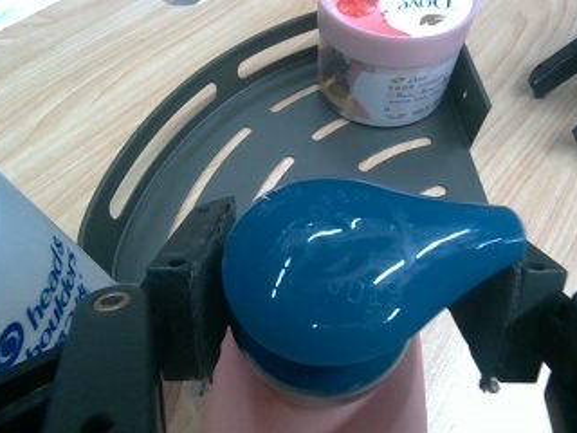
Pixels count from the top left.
pixel 374,175 to the glossy blue flip cap at 350,271 depth separation (centimetres):
17.5
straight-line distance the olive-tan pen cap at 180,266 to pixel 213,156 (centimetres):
Olive-tan pen cap not visible
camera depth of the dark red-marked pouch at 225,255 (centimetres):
Dark red-marked pouch not found
pixel 274,280 depth value (centimetres):
7.5
